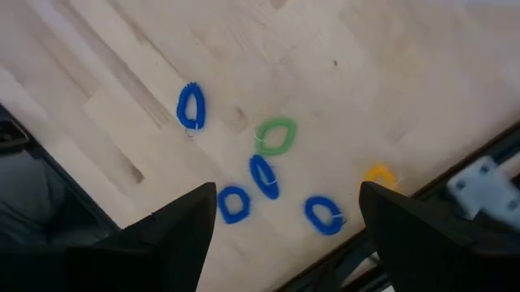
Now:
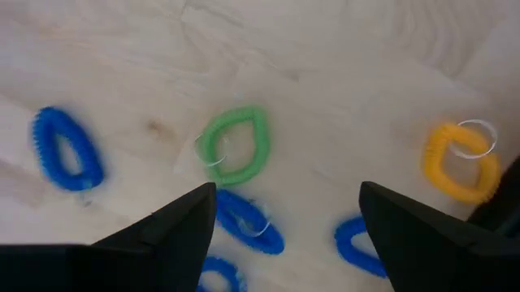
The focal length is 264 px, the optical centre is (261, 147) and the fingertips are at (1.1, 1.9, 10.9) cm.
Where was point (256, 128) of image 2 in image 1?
[289, 131]
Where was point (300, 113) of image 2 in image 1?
[312, 132]
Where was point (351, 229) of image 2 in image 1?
[315, 201]
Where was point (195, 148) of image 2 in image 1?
[255, 130]
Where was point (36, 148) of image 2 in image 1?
[179, 98]
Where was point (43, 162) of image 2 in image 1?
[177, 106]
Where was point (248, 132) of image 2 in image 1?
[284, 132]
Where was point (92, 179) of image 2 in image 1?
[198, 125]
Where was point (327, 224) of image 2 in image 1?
[303, 193]
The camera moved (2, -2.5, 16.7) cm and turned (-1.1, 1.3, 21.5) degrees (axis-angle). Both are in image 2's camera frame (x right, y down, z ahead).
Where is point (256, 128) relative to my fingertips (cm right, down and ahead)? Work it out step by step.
In image 1: (289, 131)
Lens distortion: small, but the parallax is too slight for a reliable depth
Depth: about 17.6 cm
Right of the camera = (x - centre x) * depth / focal length = (256 - 261) * 17.6 / 264 = -0.3 cm
Down from the camera = (y - centre y) * depth / focal length = (128 - 147) * 17.6 / 264 = -1.3 cm
Offset = (right, down, depth) - fingertips = (-0.3, -1.3, 17.6) - (1.1, 1.9, 10.9) = (-1.4, -3.2, 6.7) cm
Would the fingertips close on that exact spot? no
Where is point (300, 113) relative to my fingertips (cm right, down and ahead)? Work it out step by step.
In image 1: (312, 132)
Lens distortion: small
Without the rotation = (312, 132) rotated by (1.1, -1.3, -21.5) degrees = (296, 111)
Shift in x = 296 - 300 = -4 px, too small to triangulate
Depth: about 17.5 cm
Right of the camera = (x - centre x) * depth / focal length = (300 - 261) * 17.5 / 264 = 2.6 cm
Down from the camera = (y - centre y) * depth / focal length = (113 - 147) * 17.5 / 264 = -2.3 cm
Offset = (right, down, depth) - fingertips = (2.6, -2.3, 17.5) - (1.1, 1.9, 10.9) = (1.5, -4.2, 6.6) cm
Would the fingertips close on that exact spot? no
